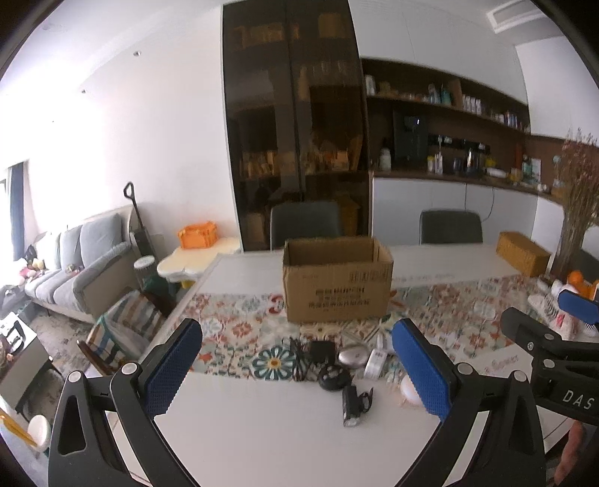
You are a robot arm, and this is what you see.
The spot at (121, 194) appears at a camera distance of 69.9 inches.
Behind the spot at (236, 331), at a greater camera distance, sits the spot at (303, 208), by 26.4 inches.
The image puts the spot at (219, 172) at a depth of 65.9 inches.
